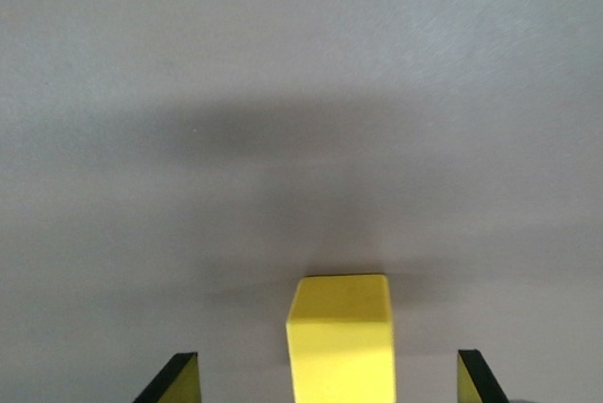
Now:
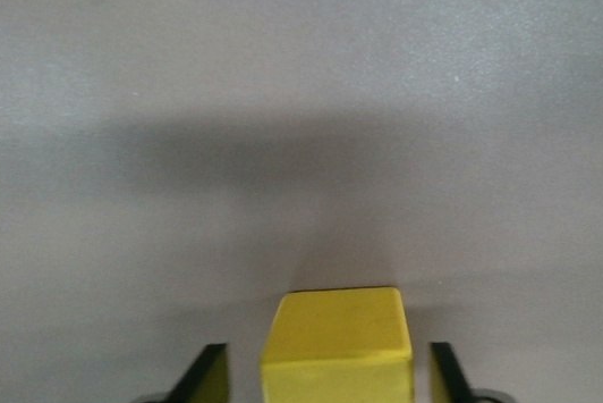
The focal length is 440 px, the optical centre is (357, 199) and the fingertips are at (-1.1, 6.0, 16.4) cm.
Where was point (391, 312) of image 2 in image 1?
[379, 292]
